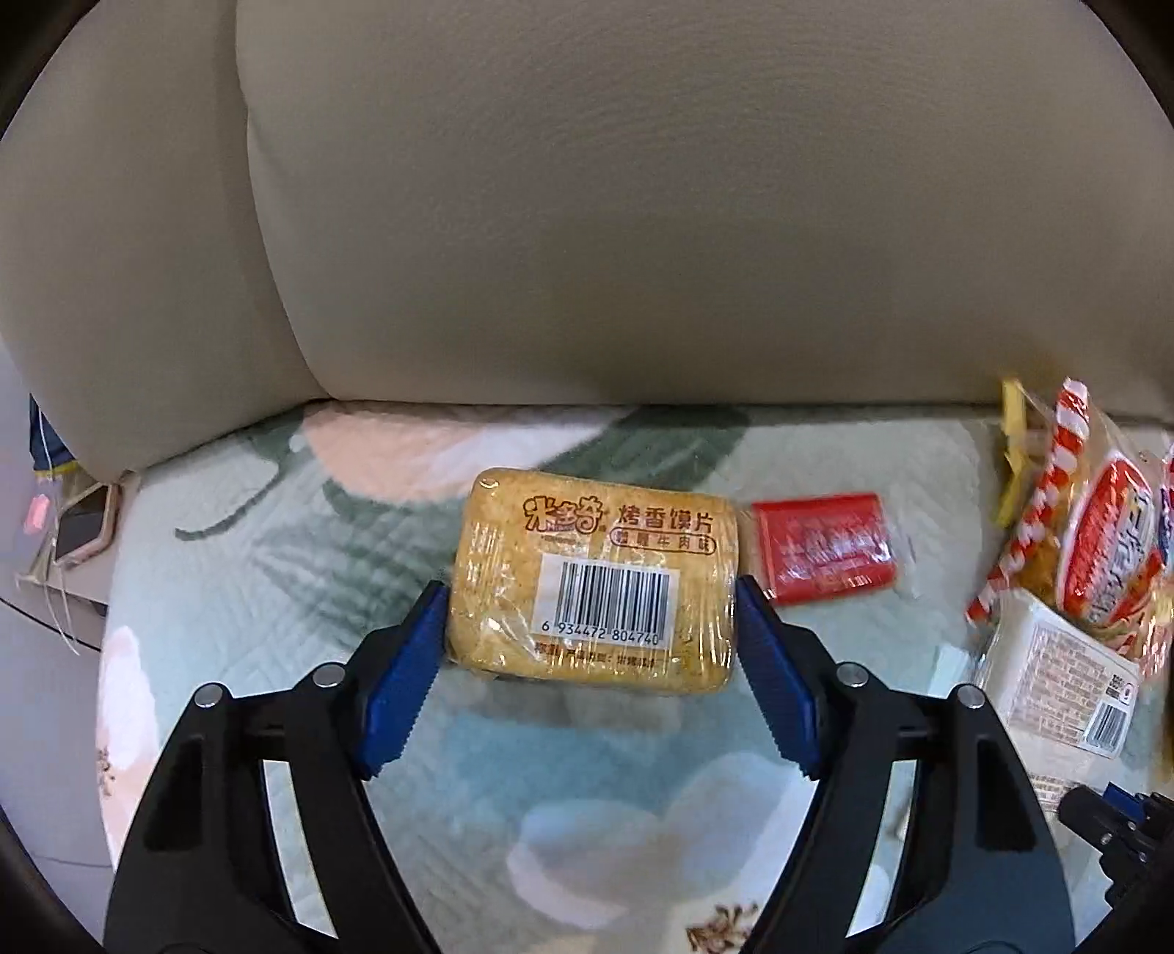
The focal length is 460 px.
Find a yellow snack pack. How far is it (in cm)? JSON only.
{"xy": [580, 581], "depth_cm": 10.3}
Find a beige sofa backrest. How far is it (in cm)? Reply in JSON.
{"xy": [258, 207], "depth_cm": 8.1}
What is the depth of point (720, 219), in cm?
9.2
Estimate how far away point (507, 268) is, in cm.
10.5
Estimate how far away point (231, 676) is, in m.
0.119
